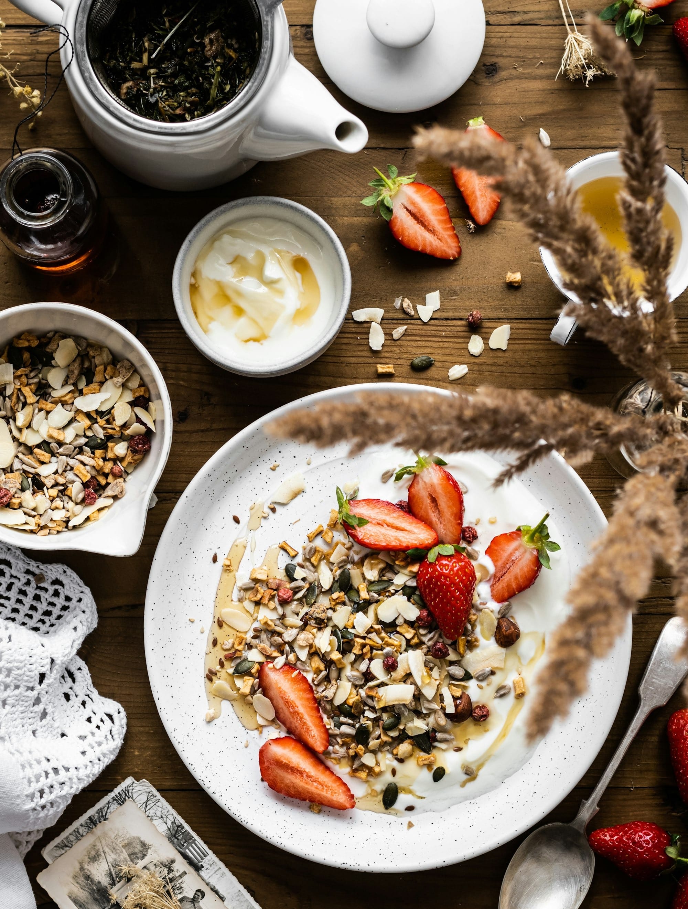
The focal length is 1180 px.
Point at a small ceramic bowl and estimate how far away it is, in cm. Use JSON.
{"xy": [292, 219], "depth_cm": 57.1}
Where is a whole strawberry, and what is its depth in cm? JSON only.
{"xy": [447, 588], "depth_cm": 56.0}
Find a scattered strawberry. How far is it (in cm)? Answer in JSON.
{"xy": [479, 184], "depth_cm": 58.7}
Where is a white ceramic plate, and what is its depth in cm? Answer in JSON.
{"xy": [228, 736], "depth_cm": 58.5}
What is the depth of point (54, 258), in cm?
55.6
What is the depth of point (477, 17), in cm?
56.9
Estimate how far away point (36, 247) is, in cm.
55.1
